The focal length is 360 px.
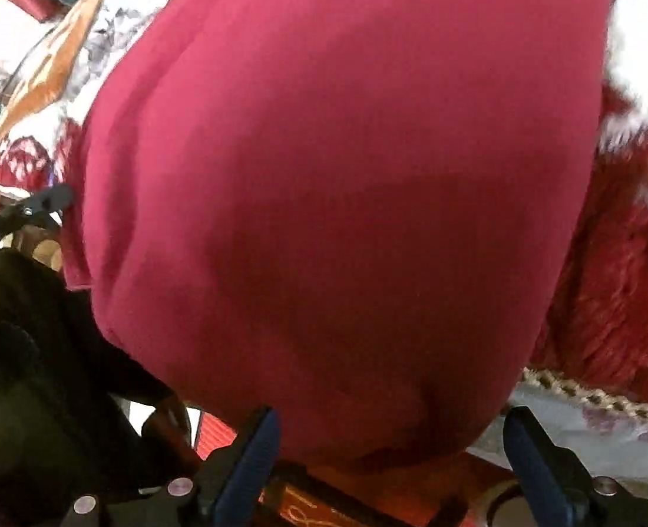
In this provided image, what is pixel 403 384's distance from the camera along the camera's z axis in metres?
0.107

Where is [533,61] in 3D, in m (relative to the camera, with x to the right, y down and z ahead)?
(0.050, -0.055, 0.072)

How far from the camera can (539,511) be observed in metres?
0.063

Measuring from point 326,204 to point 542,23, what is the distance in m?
0.083

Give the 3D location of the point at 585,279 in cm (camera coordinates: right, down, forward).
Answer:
(6.8, 0.2, 7.7)

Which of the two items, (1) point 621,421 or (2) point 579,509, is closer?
(2) point 579,509

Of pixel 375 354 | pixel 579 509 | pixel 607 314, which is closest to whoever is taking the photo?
pixel 579 509

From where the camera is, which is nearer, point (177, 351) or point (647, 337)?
point (647, 337)

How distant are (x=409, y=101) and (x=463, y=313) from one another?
0.060 m

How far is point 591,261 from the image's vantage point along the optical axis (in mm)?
76

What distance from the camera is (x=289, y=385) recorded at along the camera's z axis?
12.8 centimetres

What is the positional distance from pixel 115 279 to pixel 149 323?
38 millimetres

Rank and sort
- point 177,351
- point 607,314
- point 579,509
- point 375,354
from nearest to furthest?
point 579,509
point 607,314
point 375,354
point 177,351

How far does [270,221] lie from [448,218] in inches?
2.29

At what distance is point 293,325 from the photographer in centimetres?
12.4

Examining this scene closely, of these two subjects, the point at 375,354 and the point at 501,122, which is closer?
the point at 501,122

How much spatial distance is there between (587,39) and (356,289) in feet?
0.326

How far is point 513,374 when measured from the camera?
0.295ft

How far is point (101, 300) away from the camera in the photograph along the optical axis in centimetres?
17.7

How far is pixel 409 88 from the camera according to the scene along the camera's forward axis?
0.090 m

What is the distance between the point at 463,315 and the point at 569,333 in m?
0.031

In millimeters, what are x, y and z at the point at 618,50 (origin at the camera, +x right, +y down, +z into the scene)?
(71, -61, 59)

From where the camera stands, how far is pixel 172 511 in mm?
61
